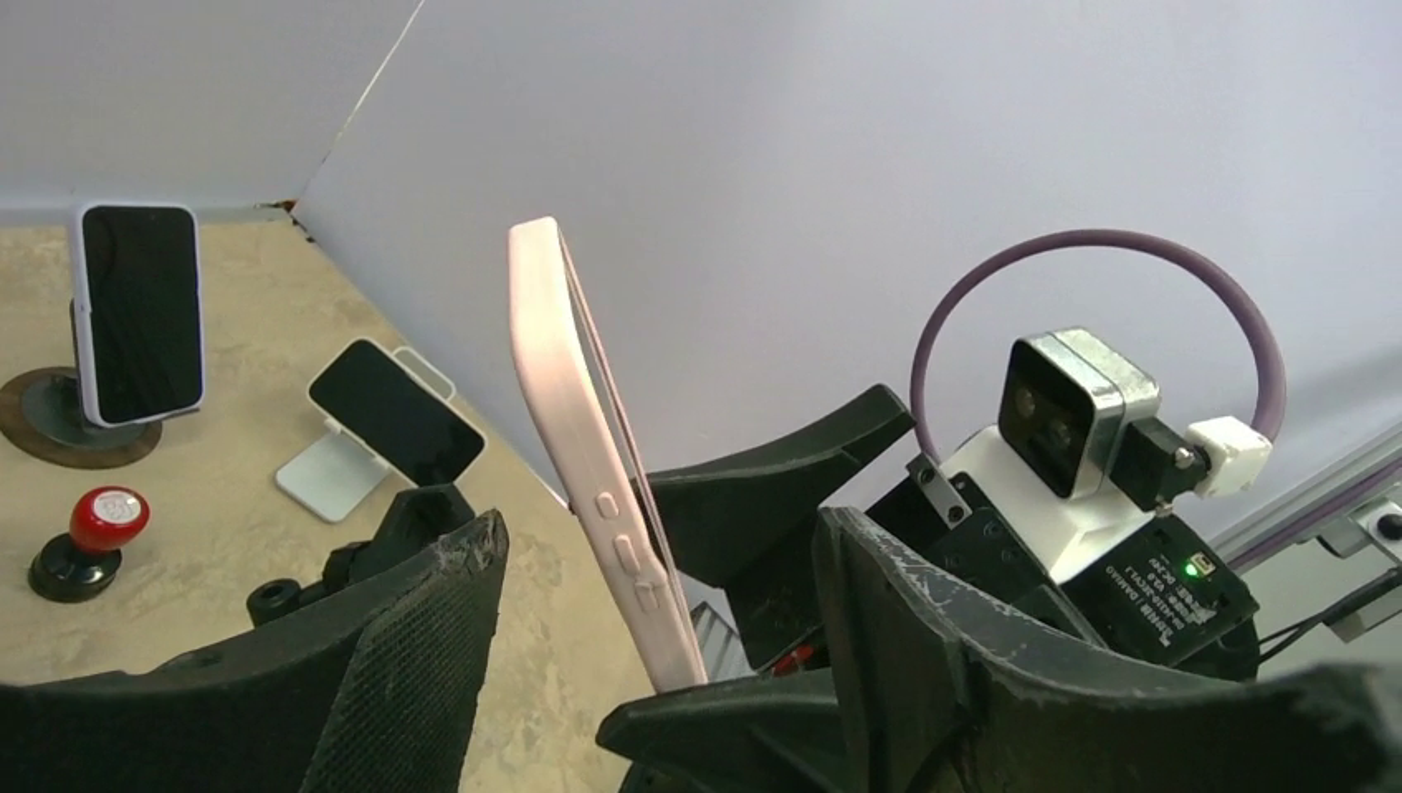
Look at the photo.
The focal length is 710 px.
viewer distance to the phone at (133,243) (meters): 0.456
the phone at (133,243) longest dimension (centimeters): 14.7
